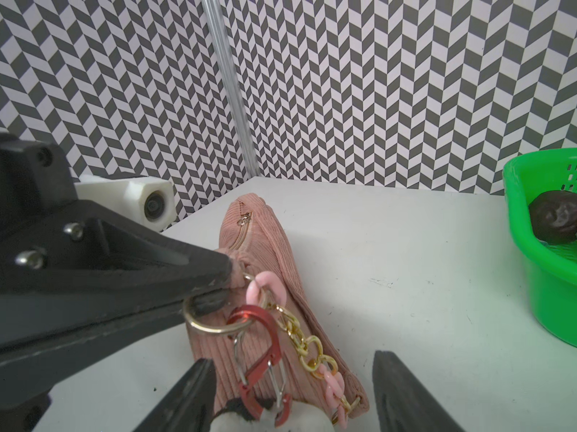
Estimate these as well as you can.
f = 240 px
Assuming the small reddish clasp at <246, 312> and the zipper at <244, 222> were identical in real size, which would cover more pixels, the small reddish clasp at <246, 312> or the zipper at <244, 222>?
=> the small reddish clasp
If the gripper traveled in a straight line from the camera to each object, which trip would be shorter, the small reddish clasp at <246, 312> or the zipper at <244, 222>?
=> the small reddish clasp
